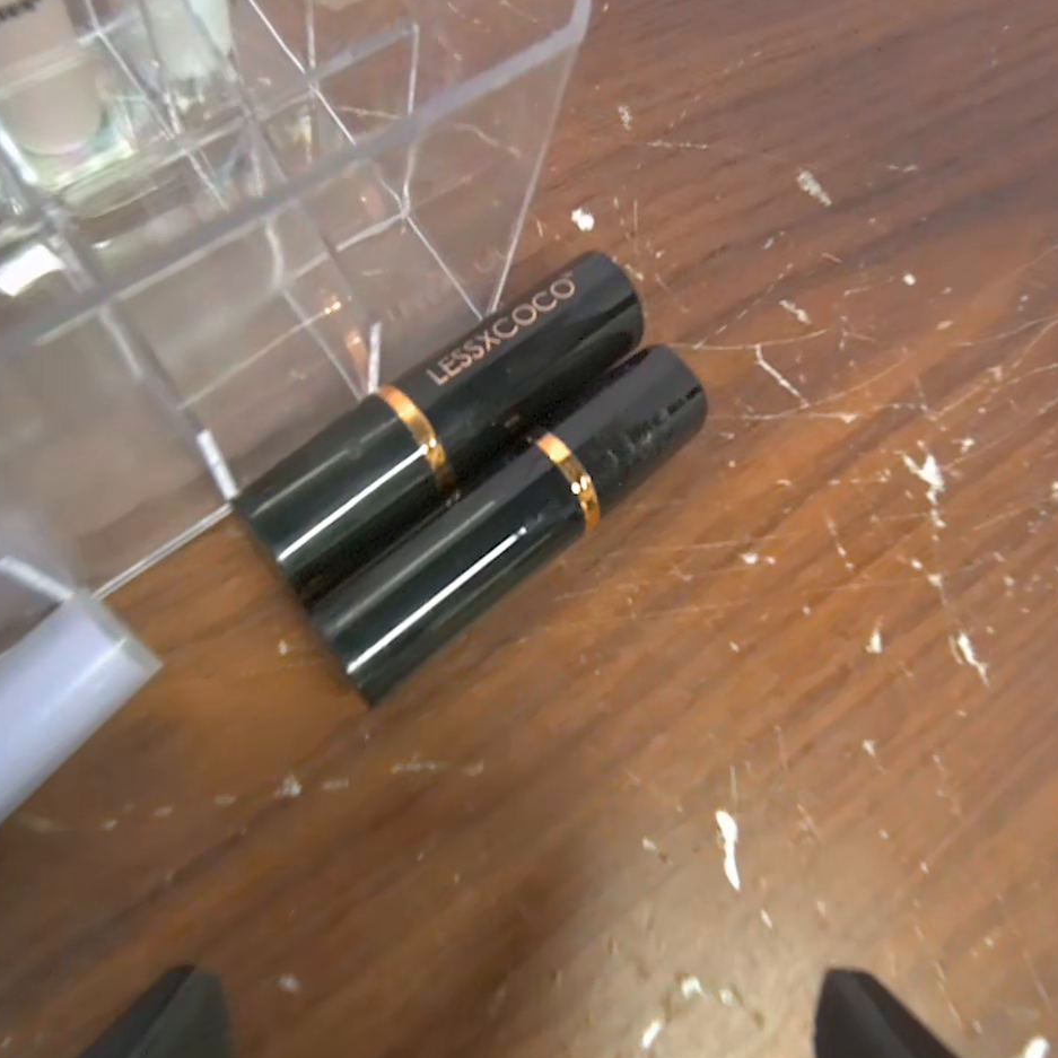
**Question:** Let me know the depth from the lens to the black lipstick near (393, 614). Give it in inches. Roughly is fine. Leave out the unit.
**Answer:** 5

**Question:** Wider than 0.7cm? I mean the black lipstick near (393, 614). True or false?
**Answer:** true

